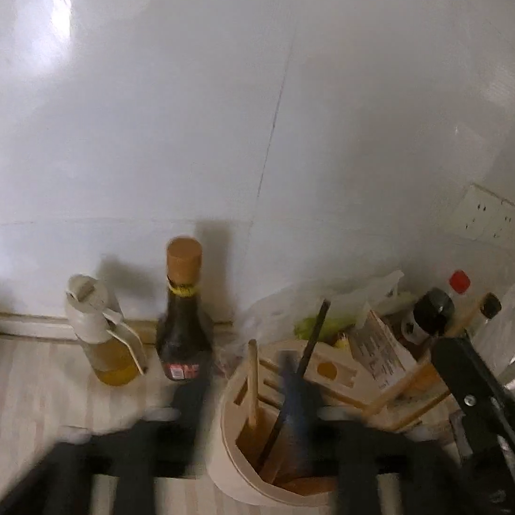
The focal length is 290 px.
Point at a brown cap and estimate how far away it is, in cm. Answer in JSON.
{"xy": [184, 251], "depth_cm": 24.4}
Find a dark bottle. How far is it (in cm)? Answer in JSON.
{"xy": [184, 330], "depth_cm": 31.1}
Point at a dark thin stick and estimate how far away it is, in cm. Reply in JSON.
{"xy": [273, 436], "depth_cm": 19.0}
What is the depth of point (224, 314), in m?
0.41
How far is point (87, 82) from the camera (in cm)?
15.8
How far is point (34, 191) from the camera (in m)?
0.22
